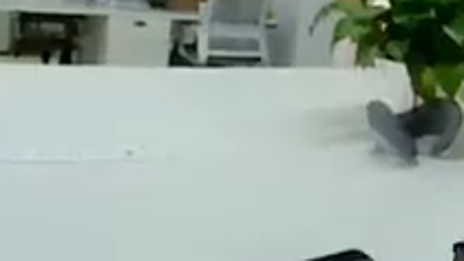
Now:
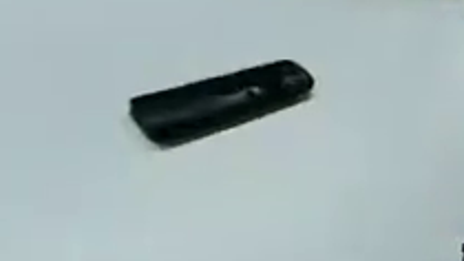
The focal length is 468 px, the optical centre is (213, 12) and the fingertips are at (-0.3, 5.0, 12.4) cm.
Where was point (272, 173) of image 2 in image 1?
out of view
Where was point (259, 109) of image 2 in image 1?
out of view
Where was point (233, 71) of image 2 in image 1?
[303, 260]
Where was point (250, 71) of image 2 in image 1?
[319, 260]
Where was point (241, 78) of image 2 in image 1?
out of view
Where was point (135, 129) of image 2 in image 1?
out of view
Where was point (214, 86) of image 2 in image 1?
out of view
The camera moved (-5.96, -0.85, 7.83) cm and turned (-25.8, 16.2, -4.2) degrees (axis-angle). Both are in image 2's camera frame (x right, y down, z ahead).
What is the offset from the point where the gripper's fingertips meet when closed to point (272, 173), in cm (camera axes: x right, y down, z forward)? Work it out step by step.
In image 1: out of view, so can't triangulate
Estimated depth ~ 28.3 cm
Right of the camera ~ 3.8 cm
Down from the camera ~ 10.2 cm
Offset = (right, down, depth) - fingertips = (3.8, 10.2, 28.3) - (-0.3, 5.0, 12.4) = (4.1, 5.2, 15.9) cm
Between the fingers? no
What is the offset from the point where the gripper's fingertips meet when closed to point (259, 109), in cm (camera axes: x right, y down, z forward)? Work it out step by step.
In image 1: out of view, so can't triangulate
Estimated depth ~ 32.7 cm
Right of the camera = (x - centre x) * depth / focal length = (259 - 213) * 32.7 / 468 = 3.2 cm
Down from the camera = (y - centre y) * depth / focal length = (109 - 12) * 32.7 / 468 = 6.8 cm
Offset = (right, down, depth) - fingertips = (3.2, 6.8, 32.7) - (-0.3, 5.0, 12.4) = (3.5, 1.8, 20.3) cm
Between the fingers? no
